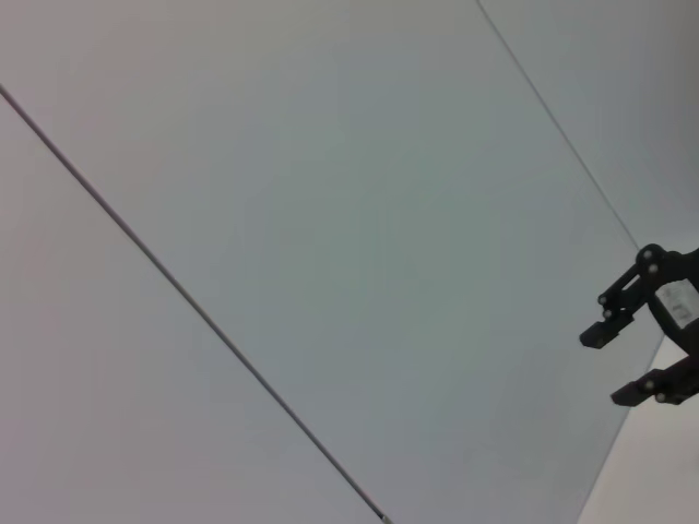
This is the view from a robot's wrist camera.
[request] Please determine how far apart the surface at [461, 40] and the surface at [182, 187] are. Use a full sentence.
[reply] The direct distance between the surface at [461, 40] and the surface at [182, 187] works out to 32 cm.
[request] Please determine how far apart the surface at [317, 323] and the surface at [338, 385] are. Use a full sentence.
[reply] The direct distance between the surface at [317, 323] and the surface at [338, 385] works out to 5 cm.
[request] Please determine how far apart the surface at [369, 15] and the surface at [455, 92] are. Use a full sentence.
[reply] The direct distance between the surface at [369, 15] and the surface at [455, 92] works out to 11 cm.
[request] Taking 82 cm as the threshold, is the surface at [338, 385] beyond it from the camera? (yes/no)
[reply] no
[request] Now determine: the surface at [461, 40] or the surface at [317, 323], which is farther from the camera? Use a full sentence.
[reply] Comparing the surface at [317, 323] and the surface at [461, 40], the more distant object is the surface at [461, 40].
